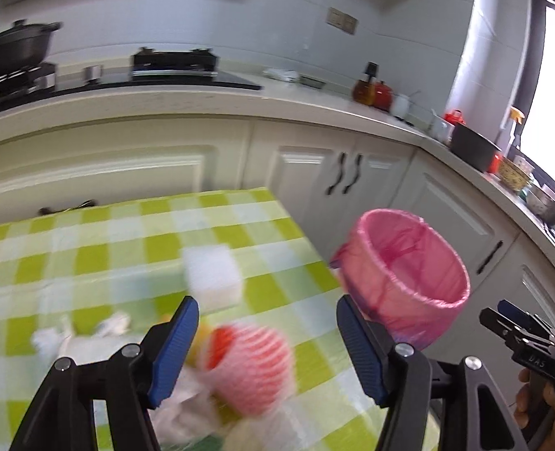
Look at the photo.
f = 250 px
Prompt: ok so the point at 299,280 and the point at 231,122, which one is further away from the camera in this shot
Response: The point at 231,122

Prompt: Does the point at 288,112 sit beyond the 20 cm mark from the camera? Yes or no?
Response: Yes

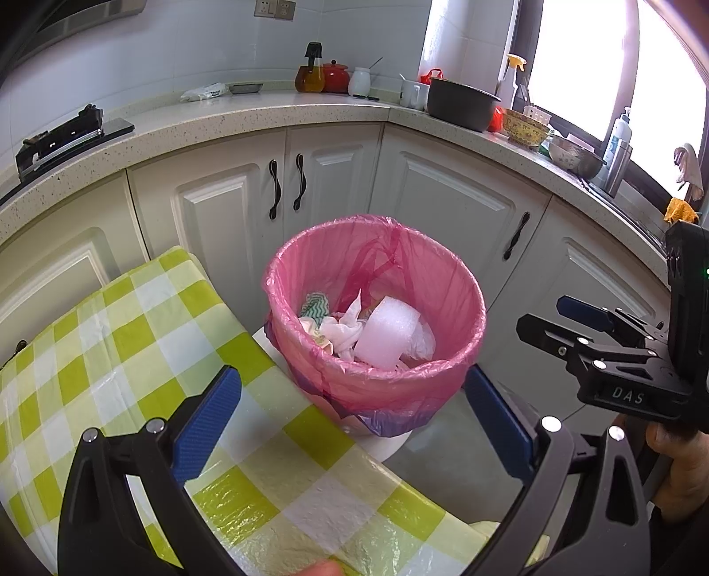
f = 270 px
Prompt: ok so the point at 262,514 and the point at 390,412, which one is further away from the camera in this shot
Response: The point at 390,412

Prompt: Does the point at 239,344 sit beyond the 60 cm mark from the camera? Yes or no?
Response: No

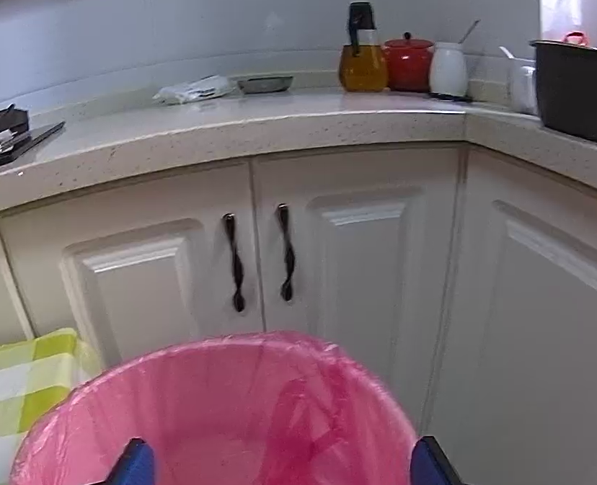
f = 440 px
Prompt: ok so the point at 386,226 and the point at 35,352, which one is further away from the camera in this shot
Response: The point at 386,226

Prompt: Does the point at 151,408 sit beyond the 20 cm mark from the camera? Yes or no?
Response: Yes

